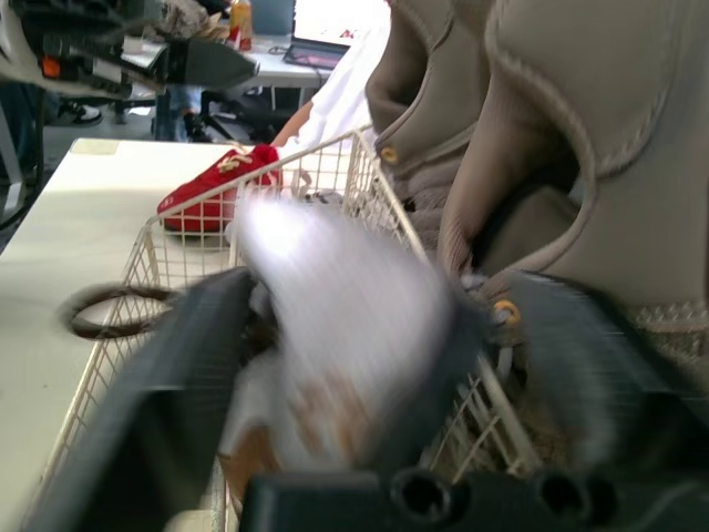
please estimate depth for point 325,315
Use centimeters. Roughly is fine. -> 8 cm
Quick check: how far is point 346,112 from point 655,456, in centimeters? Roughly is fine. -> 92 cm
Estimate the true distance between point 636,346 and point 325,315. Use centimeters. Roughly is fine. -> 5 cm
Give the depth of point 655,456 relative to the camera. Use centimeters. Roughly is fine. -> 6 cm
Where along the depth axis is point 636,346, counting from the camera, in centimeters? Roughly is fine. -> 7 cm
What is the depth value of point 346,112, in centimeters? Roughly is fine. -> 91 cm
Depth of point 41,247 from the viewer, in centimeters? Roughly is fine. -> 41 cm
